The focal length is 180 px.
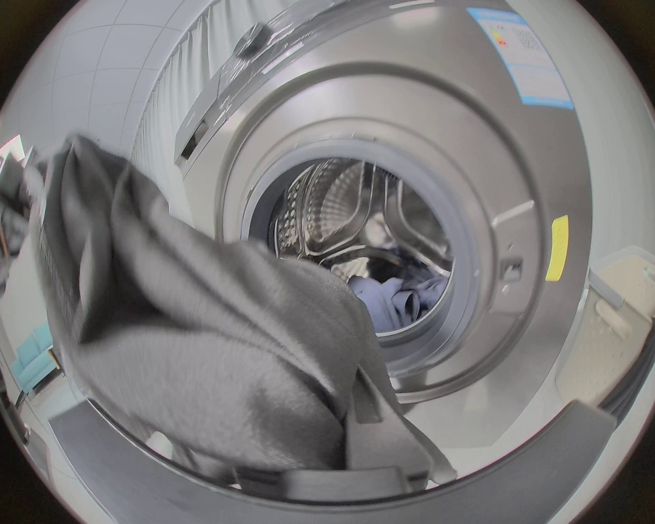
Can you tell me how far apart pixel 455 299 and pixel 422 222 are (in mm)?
299

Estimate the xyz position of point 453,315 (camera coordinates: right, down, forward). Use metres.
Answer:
(0.132, 0.056, 0.160)

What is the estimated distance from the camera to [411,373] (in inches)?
8.28

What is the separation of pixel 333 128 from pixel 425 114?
0.09 meters

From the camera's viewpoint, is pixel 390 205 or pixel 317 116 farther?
pixel 390 205

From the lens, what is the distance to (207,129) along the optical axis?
0.22 m

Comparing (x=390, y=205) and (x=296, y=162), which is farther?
(x=390, y=205)

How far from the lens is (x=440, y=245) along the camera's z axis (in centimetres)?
40.8

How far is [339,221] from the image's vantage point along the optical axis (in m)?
0.50

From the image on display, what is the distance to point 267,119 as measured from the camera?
175 mm

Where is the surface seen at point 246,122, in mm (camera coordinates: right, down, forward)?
(-106, -180, 181)

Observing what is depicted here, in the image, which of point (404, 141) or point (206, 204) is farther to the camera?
point (206, 204)

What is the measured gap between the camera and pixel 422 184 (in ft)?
0.43

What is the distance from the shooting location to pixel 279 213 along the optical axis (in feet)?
0.95

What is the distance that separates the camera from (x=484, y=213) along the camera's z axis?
120mm

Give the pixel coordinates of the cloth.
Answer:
(205,341)

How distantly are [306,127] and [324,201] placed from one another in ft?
1.16

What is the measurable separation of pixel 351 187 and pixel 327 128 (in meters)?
0.31
